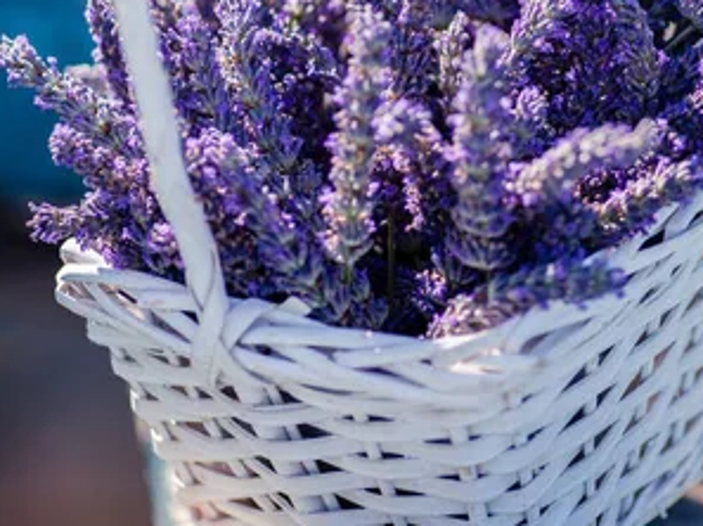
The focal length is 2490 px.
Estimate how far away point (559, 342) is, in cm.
59.6
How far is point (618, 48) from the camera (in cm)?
63.3
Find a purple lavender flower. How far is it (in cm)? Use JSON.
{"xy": [481, 159], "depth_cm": 57.8}
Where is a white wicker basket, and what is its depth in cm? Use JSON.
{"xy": [382, 408], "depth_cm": 59.2}
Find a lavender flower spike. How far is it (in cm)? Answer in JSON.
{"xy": [356, 152], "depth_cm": 58.7}
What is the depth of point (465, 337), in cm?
58.5
